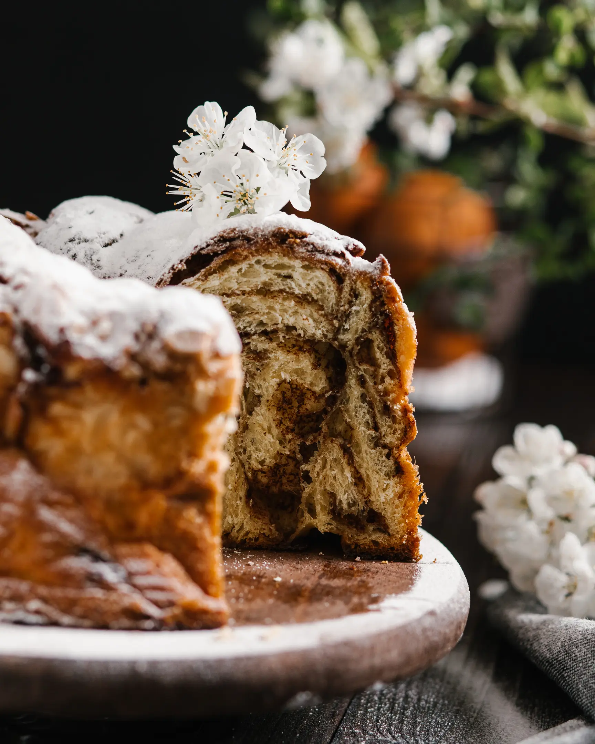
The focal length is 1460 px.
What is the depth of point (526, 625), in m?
0.448
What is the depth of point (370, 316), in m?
0.410
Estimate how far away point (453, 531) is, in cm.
57.3
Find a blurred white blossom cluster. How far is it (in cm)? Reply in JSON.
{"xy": [362, 88], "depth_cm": 68.8}
